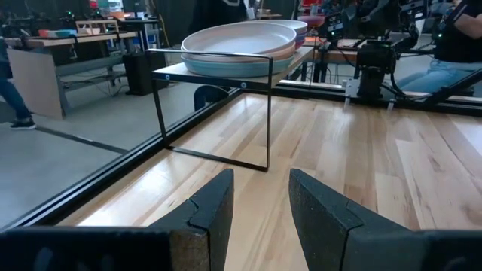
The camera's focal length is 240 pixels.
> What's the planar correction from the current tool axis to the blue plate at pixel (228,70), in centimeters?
3 left, then 3 up
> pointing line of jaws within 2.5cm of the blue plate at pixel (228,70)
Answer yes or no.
No.
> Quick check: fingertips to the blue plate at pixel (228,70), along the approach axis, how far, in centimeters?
25
